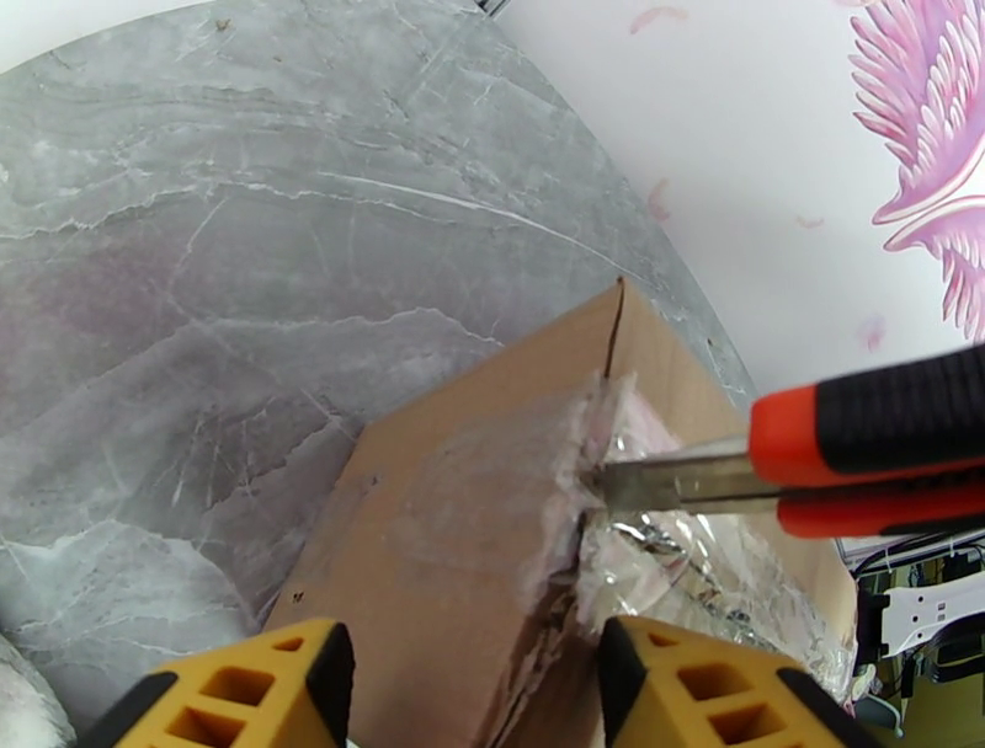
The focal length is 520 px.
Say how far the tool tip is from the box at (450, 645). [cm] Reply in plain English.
The distance from the fingertips to the box at (450, 645) is 1.3 cm.
